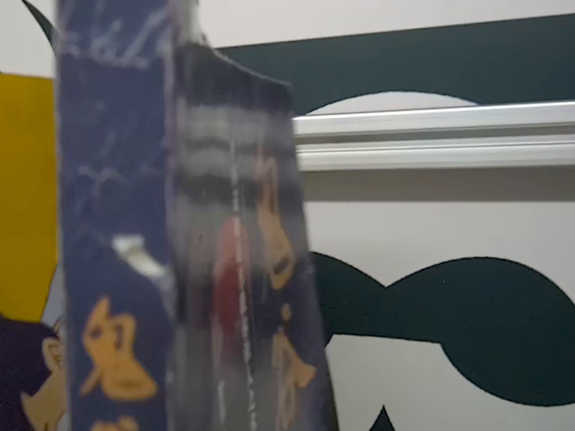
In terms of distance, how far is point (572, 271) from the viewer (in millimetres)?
333

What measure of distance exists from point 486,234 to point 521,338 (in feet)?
0.193

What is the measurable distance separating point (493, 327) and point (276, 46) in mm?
200

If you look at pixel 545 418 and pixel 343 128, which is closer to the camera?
pixel 343 128

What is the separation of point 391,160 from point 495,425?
0.537 feet

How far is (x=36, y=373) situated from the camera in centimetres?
10.1

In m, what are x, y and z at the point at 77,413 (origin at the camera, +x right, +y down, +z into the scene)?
(-0.025, 0.022, 0.058)

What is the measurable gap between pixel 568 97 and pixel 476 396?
165 mm

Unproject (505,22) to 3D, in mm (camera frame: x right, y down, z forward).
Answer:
(111, -97, 318)

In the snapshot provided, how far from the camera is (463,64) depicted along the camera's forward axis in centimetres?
32.3

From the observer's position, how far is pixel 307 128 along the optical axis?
0.303 metres

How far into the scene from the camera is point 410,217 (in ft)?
1.115

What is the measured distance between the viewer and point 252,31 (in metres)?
0.333

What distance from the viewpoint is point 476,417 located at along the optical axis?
34.9cm

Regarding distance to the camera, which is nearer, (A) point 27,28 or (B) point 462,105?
(B) point 462,105

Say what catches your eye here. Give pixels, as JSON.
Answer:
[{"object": "dark blue book", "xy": [118, 223]}]

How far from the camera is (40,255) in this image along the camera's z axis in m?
0.104

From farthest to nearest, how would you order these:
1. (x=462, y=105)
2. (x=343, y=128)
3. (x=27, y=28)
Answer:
(x=27, y=28), (x=462, y=105), (x=343, y=128)
